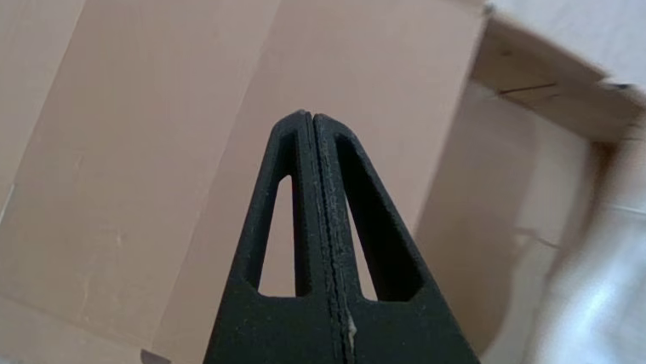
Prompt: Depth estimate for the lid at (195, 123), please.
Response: The z-distance from the camera to the lid at (195, 123) is 42.6 centimetres.

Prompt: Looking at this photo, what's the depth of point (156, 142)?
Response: In this image, the depth of point (156, 142) is roughly 42.1 centimetres.

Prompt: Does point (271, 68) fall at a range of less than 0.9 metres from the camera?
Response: Yes.

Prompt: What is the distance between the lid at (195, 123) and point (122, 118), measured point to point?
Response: Measured point to point, the lid at (195, 123) and point (122, 118) are 5.8 centimetres apart.

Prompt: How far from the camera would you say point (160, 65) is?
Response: In camera coordinates, point (160, 65) has a depth of 42.7 centimetres.

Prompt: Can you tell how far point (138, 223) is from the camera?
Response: Looking through the camera, point (138, 223) is about 40.7 centimetres away.

